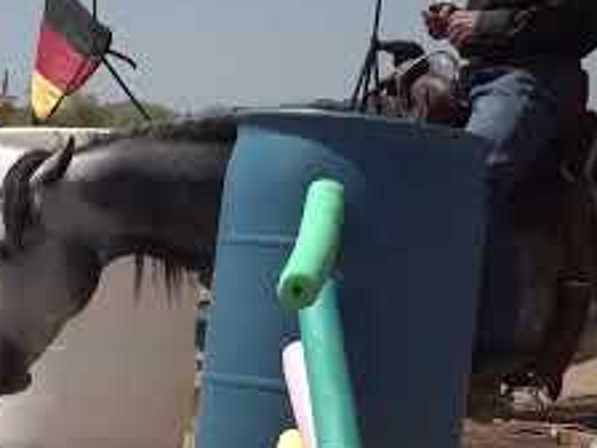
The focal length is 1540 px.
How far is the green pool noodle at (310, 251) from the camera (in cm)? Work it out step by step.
Edge pixels: (336, 180), (295, 309)
Physical size ≈ 22.6 cm
Size in the image = √((336 - 295)² + (309 - 180)²) = 135 px
Distance = focal length · physical size / size in the image = 1540 · 22.6 / 135 = 257.8 cm
